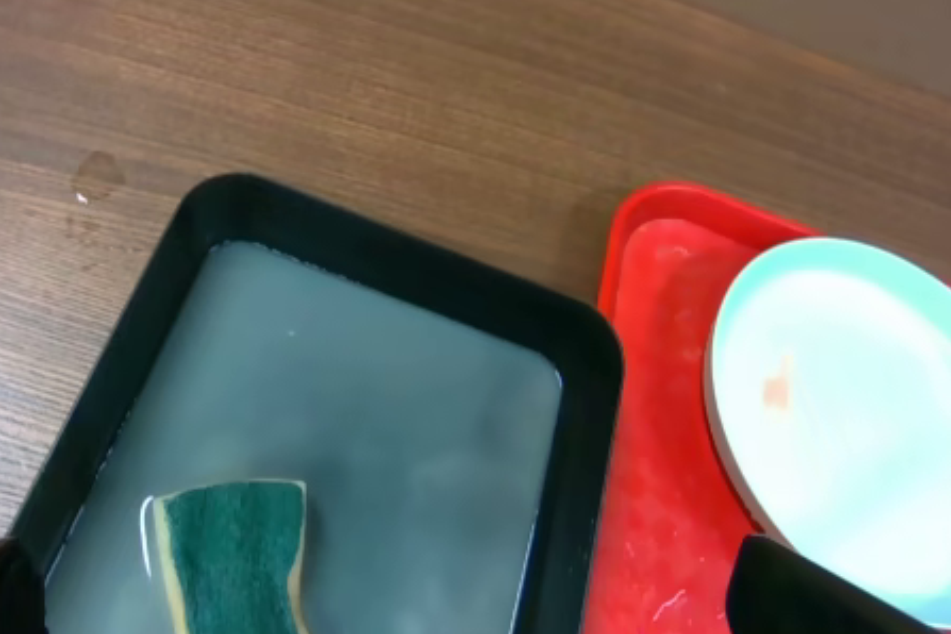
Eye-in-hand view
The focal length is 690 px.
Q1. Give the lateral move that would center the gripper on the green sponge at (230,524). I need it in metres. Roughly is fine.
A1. left 0.05 meters

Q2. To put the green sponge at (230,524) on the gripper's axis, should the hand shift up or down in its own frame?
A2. down

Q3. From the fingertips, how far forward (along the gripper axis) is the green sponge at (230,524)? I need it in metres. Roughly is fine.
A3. 0.11 meters

